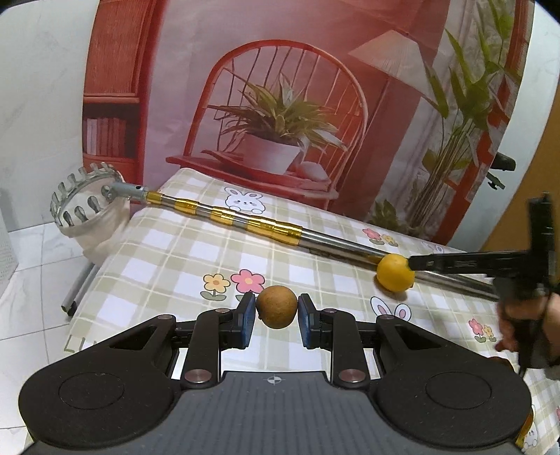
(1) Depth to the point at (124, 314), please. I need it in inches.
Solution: 8.5 in
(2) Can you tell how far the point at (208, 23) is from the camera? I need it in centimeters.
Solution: 41.3 cm
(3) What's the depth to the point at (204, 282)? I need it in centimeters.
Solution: 28.3 cm
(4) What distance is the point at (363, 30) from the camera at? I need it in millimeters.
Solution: 430 mm
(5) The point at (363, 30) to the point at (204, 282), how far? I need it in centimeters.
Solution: 61.0 cm
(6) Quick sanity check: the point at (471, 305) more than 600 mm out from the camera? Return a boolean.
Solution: False
